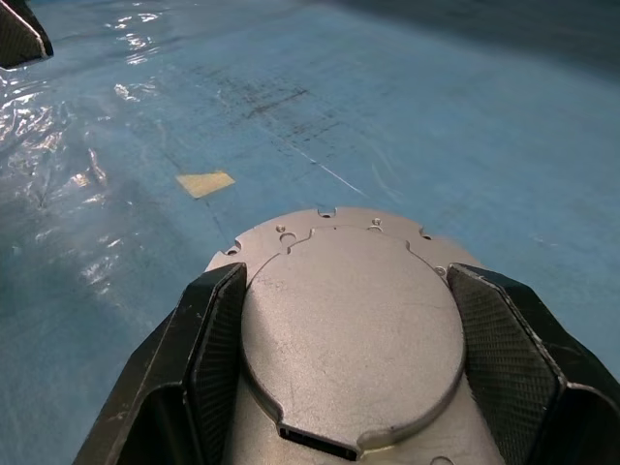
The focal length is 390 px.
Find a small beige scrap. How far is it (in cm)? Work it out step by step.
Position in the image: (199, 186)
Edge pixels: (183, 187), (233, 182)
Size in pixels = sqrt((233 - 183)**2 + (187 - 182)**2) = 50 px
Physical size ~ 2.8 cm
Depth = focal length * physical size / size in pixels = 390 * 2.8 / 50 = 21.8 cm
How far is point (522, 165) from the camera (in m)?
0.21
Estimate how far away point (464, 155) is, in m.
0.22
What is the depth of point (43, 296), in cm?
16.3
